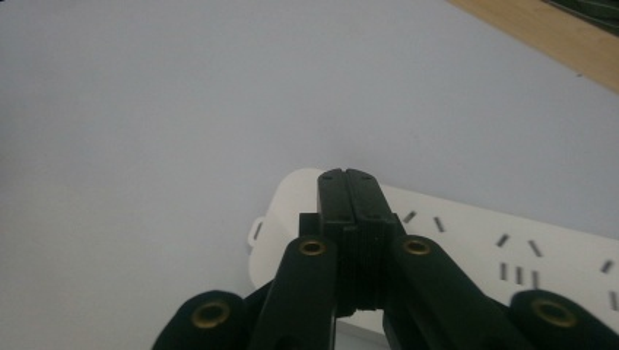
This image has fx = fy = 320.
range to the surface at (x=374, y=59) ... 25.4 centimetres
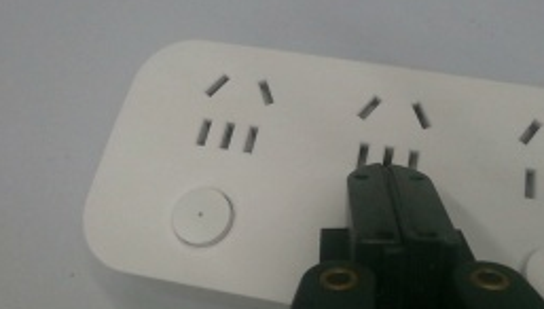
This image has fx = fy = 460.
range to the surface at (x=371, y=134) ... 11.7 centimetres
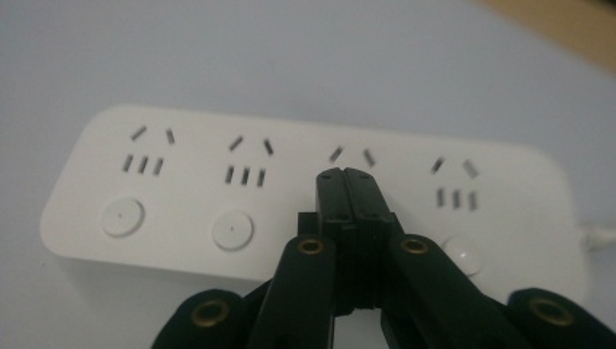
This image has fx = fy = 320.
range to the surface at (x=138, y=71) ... 18.9 centimetres
